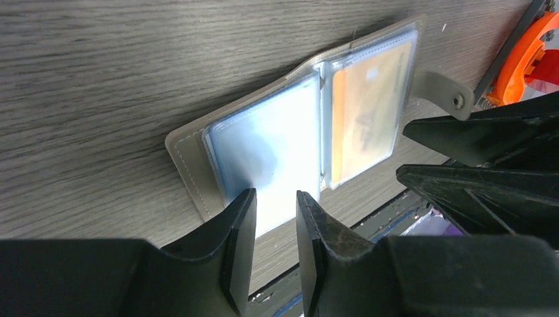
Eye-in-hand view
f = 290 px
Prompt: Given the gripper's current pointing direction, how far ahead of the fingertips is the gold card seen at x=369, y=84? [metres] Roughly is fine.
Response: 0.06 metres

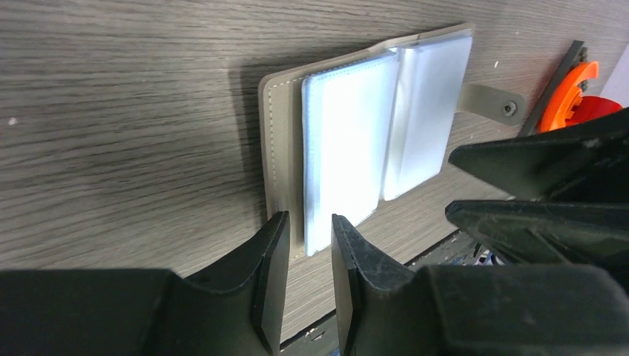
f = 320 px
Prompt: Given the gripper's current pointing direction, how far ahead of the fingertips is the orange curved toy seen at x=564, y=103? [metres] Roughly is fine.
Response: 0.20 metres

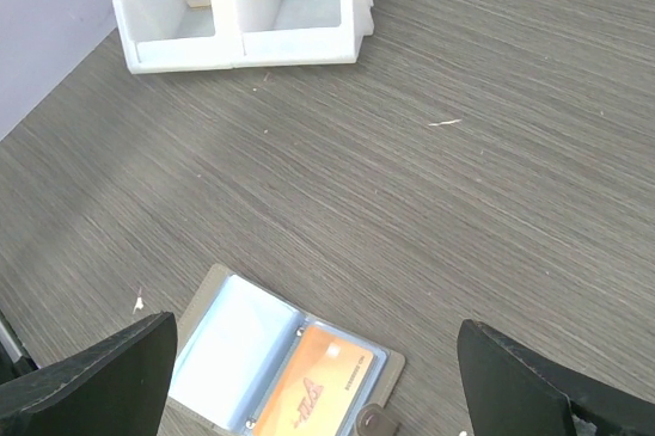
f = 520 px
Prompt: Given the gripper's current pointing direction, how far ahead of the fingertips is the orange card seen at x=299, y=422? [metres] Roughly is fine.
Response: 0.06 metres

